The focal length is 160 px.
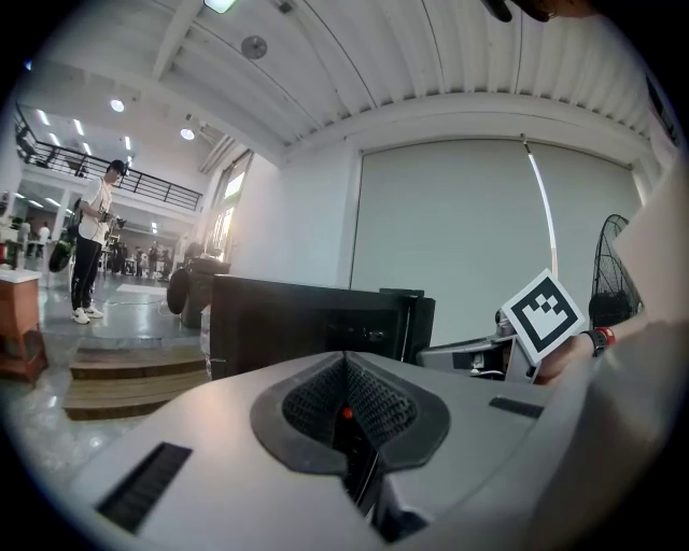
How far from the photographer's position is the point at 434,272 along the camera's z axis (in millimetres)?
1295

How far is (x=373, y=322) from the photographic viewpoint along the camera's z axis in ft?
1.240

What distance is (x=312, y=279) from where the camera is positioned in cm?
159.5

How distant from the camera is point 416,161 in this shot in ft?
4.727

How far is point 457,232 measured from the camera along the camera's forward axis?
1223mm

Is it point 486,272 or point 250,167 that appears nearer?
point 486,272

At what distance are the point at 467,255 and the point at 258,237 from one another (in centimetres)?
257.0

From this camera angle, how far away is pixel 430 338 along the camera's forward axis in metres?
0.332

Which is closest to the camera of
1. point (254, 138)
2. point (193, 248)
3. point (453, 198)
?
point (453, 198)

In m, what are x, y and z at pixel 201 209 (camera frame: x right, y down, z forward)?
(-5.279, -2.435, 4.641)

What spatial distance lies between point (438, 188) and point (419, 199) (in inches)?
8.58

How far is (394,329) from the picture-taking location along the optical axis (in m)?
0.362

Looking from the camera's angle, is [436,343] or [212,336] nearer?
[212,336]

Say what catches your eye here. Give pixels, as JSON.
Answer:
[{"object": "person", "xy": [93, 253]}]

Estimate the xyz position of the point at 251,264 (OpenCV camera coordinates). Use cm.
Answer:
(-140.9, -16.3, 226.5)

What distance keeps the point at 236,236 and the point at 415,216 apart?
2971 millimetres

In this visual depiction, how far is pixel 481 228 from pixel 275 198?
2513mm

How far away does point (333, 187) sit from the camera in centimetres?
160.9
